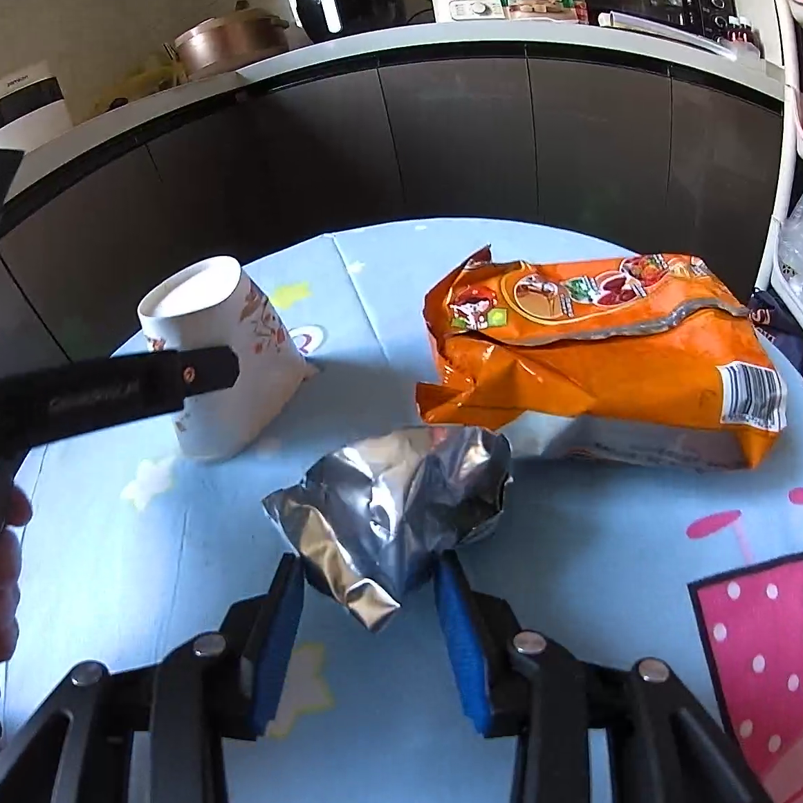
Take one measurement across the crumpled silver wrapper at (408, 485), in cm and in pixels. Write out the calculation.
True size ≈ 6.4 cm
Edges: (306, 577), (475, 427)
Apparent size = √((475 - 306)² + (577 - 427)²) = 226 px
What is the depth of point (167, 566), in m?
0.176
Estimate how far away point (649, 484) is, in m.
0.149
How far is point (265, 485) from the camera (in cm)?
19.3
